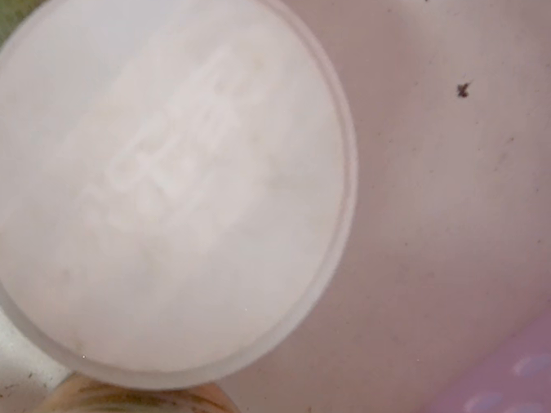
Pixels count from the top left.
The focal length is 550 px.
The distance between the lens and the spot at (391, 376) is 17 centimetres.
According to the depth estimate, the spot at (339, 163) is 10 centimetres from the camera.
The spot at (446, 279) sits 18 centimetres from the camera.
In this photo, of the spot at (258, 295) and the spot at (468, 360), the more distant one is the spot at (468, 360).
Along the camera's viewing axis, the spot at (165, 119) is 9 centimetres out.
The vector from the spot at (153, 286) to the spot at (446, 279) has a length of 11 centimetres.
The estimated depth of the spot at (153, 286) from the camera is 9 centimetres.
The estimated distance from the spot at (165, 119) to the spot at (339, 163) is 3 centimetres.
